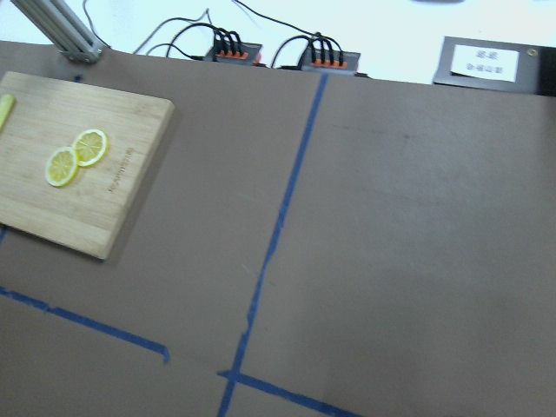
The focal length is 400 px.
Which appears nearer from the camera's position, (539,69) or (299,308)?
(299,308)

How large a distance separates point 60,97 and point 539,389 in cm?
72.7

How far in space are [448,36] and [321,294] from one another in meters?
0.44

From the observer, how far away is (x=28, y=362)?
1.634 feet

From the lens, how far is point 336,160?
50.7cm

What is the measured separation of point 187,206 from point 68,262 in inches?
7.02

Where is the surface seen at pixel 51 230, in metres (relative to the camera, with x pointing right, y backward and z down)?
(-0.309, -0.545, 0.032)

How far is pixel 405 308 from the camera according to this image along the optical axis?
1.408ft

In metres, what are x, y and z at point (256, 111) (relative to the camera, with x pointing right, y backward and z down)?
(-0.031, -0.558, -0.133)

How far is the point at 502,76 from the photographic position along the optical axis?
531 mm

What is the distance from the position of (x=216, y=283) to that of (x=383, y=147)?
26.4 centimetres

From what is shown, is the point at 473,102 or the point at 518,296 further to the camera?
the point at 473,102

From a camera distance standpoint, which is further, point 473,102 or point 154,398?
point 473,102

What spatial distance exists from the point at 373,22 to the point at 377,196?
0.35m

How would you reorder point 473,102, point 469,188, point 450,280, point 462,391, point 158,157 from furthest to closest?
point 158,157, point 473,102, point 469,188, point 450,280, point 462,391

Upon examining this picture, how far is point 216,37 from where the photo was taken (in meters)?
0.73

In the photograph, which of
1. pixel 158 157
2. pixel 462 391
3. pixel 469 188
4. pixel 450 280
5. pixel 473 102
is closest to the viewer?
pixel 462 391

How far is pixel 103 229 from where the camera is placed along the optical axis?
52.7 cm

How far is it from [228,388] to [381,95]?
0.40m

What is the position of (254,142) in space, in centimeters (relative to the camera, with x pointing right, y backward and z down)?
(-3.4, -54.1, -8.7)

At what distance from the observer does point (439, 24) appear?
0.62 metres

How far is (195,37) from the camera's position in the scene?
0.77 metres

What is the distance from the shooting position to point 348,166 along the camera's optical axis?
500mm
